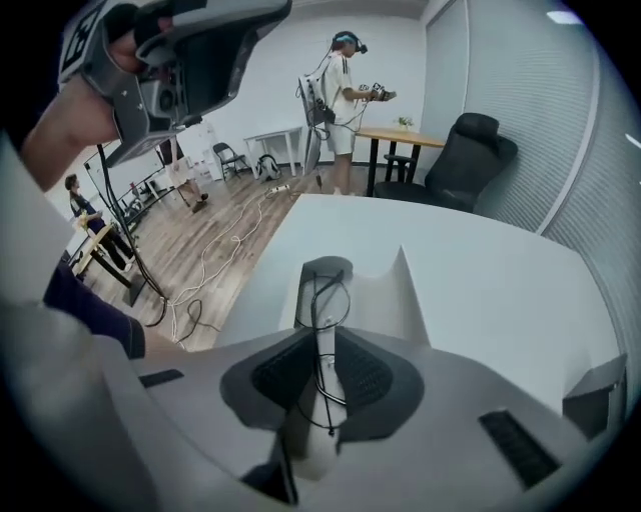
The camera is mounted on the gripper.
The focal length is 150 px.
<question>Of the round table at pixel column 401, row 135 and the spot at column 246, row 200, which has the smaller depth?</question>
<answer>Pretty sure it's the round table at pixel column 401, row 135.</answer>
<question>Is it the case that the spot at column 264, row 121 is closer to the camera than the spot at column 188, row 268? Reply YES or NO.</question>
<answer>NO</answer>
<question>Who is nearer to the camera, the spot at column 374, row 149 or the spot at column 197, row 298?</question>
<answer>Going with the spot at column 197, row 298.</answer>
